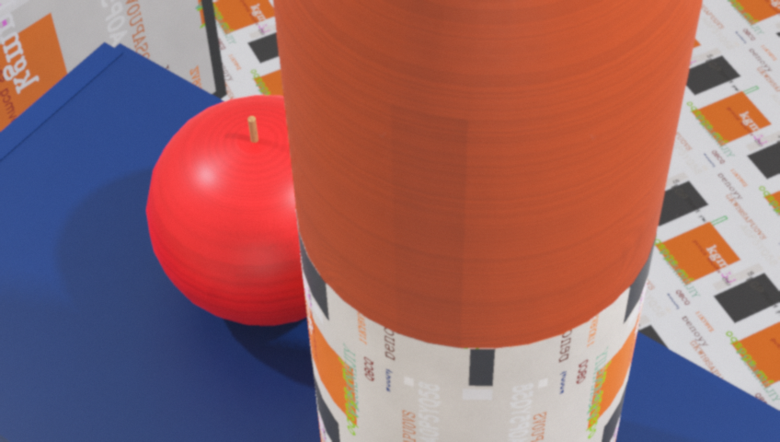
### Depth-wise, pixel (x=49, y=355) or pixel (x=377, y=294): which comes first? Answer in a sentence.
The nearer one is pixel (x=377, y=294).

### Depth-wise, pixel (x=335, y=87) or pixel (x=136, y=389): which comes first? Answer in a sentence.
The nearer one is pixel (x=335, y=87).

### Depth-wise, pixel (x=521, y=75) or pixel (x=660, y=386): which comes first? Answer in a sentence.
The nearer one is pixel (x=521, y=75).

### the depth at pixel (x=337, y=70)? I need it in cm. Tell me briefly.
Around 28.5 centimetres.

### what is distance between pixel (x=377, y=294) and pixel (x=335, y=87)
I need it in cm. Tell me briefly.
Looks like 6.2 centimetres.

